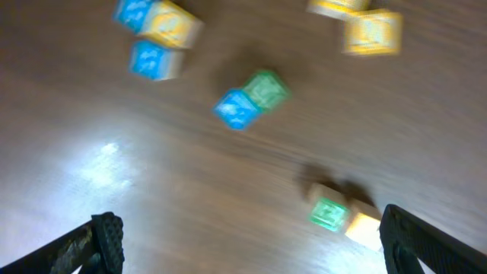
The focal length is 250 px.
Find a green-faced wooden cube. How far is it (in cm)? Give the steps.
Location: (268, 91)
Opposite edges: (253, 75), (279, 103)
Size in the image = sqrt((279 - 253)^2 + (103 - 75)^2) = 38 px
True size: about 3.4 cm
Distance from the camera = focal length * true size / size in the image = 250 * 3.4 / 38 = 22.4 cm
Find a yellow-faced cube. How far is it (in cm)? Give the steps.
Location: (171, 26)
Opposite edges: (148, 14), (195, 37)
Size in the image = sqrt((195 - 148)^2 + (37 - 14)^2) = 52 px
True size: about 4.7 cm
Distance from the camera = focal length * true size / size in the image = 250 * 4.7 / 52 = 22.6 cm
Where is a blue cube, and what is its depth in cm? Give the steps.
Location: (237, 110)
Opposite edges: (223, 96), (250, 123)
Size in the image = sqrt((250 - 223)^2 + (123 - 96)^2) = 38 px
True size: about 3.6 cm
Distance from the camera = focal length * true size / size in the image = 250 * 3.6 / 38 = 23.7 cm
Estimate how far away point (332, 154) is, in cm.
26.2
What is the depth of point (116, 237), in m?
0.086
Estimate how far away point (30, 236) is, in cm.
36.7
